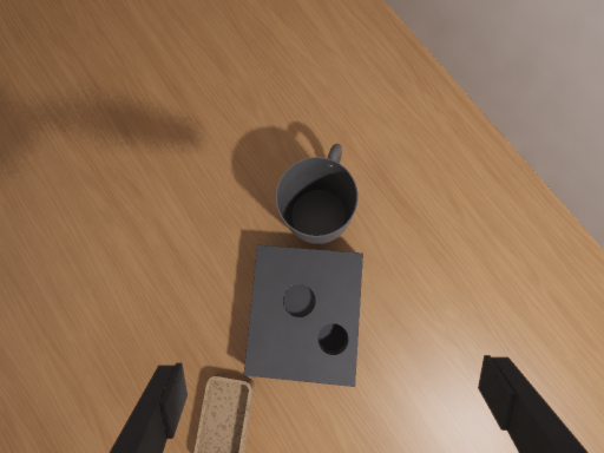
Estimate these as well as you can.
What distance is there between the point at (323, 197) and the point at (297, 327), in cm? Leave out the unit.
15
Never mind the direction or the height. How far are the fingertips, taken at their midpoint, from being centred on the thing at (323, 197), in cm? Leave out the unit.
12
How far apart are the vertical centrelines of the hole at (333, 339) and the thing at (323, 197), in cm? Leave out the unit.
13
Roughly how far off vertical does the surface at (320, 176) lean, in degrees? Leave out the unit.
4
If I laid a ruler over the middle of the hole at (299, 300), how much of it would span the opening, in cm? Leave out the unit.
3
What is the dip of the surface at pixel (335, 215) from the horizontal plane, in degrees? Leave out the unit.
0
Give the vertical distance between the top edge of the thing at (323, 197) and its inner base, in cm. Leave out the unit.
9
